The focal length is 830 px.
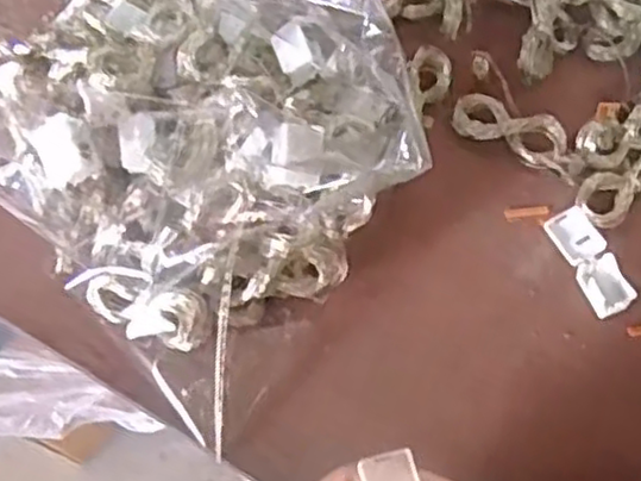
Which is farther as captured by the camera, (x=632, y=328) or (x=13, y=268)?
(x=13, y=268)

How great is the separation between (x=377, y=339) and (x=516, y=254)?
0.265ft

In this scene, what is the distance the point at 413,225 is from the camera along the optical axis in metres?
0.409

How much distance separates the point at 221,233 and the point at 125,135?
0.064 metres

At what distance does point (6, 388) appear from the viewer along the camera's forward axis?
33.21 inches

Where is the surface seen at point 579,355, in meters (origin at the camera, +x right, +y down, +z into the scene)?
(0.119, 0.053, 0.374)

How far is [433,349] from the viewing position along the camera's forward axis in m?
0.383

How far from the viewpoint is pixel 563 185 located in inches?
16.21

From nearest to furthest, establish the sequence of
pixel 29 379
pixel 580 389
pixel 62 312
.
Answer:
1. pixel 580 389
2. pixel 62 312
3. pixel 29 379

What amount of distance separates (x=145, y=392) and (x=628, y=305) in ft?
0.737

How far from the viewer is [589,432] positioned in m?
0.358

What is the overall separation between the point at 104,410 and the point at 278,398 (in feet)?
1.787

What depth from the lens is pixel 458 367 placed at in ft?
1.242

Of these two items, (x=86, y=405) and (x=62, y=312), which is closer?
(x=62, y=312)

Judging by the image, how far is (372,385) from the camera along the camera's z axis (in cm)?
37.9

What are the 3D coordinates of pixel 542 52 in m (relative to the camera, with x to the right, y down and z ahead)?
(0.120, -0.101, 0.435)

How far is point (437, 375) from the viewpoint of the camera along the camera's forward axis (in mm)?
378

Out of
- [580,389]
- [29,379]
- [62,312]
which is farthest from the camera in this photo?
[29,379]

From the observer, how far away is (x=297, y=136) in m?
0.362

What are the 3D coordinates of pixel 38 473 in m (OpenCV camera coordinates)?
(-0.359, 0.298, 1.115)

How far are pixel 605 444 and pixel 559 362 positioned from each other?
41 millimetres

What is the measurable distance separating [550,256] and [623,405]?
7.8 cm

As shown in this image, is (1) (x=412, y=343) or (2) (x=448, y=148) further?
(2) (x=448, y=148)
